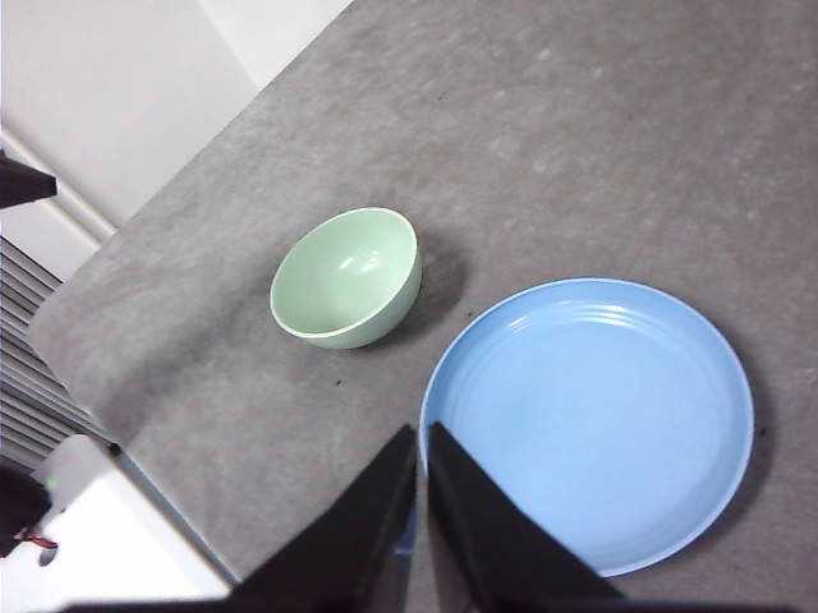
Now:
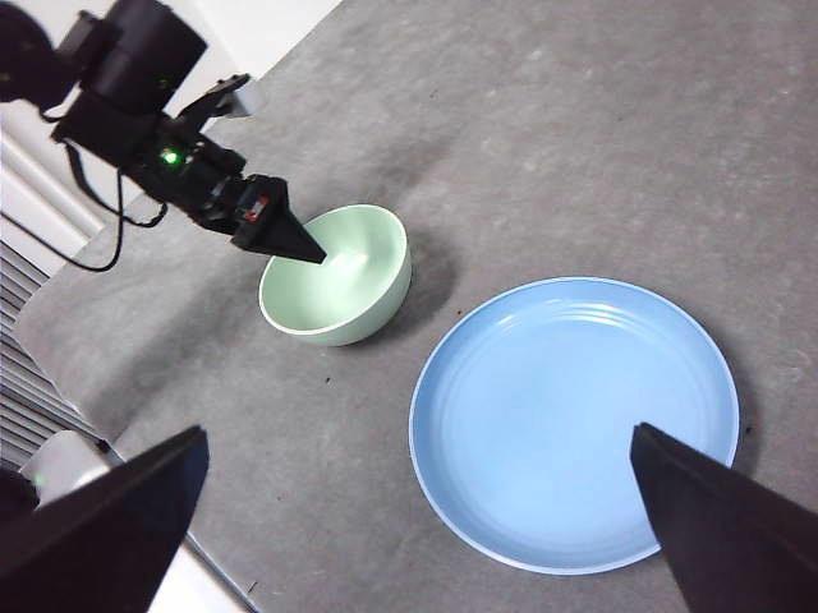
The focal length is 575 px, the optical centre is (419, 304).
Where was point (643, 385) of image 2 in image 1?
[656, 386]
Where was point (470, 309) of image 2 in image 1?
[481, 311]
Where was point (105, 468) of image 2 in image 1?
[116, 471]
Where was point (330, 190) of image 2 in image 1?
[339, 193]
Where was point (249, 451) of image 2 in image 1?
[261, 454]
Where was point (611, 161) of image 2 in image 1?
[621, 161]
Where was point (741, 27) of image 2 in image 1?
[752, 24]
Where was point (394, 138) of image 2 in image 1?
[402, 140]
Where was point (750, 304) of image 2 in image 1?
[764, 304]
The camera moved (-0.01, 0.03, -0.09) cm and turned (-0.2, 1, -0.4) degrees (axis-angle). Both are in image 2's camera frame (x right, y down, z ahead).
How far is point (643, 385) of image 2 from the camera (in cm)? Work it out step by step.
In image 1: (656, 386)
Lens distortion: small
With the camera's turn undone = (656, 386) rotated by (0.2, -1, 0.4) degrees = (644, 385)
Parallax in x = 644 − 643 = 1 px, too small to triangulate
Depth ≈ 36.8 cm
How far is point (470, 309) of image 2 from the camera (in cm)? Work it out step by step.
In image 1: (481, 311)
Lens distortion: small
With the camera's turn undone = (481, 311) rotated by (0.2, -1, 0.4) degrees = (471, 309)
Parallax in x = 471 − 470 = 1 px, too small to triangulate
Depth ≈ 46.0 cm
